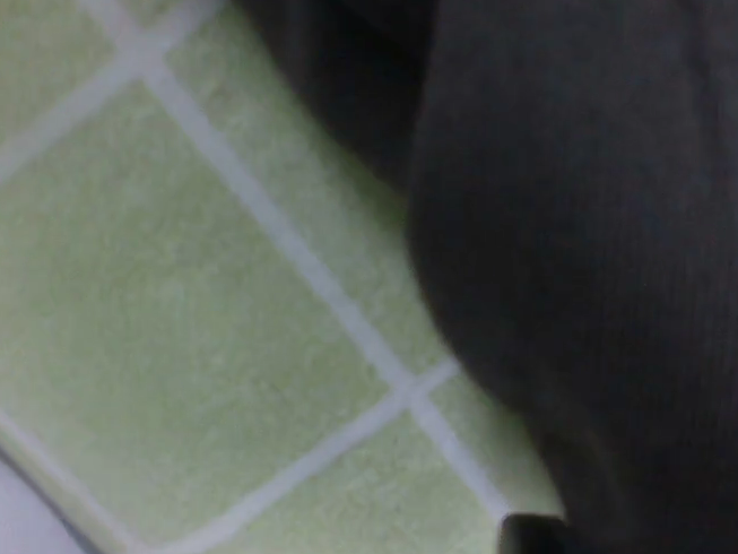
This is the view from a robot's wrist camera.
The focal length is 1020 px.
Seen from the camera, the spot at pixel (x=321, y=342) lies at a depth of 4.6 in.
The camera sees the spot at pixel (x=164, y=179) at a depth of 4.3 in.
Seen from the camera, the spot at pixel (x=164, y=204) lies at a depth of 4.3 in.
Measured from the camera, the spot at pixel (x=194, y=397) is 4.7 in away.
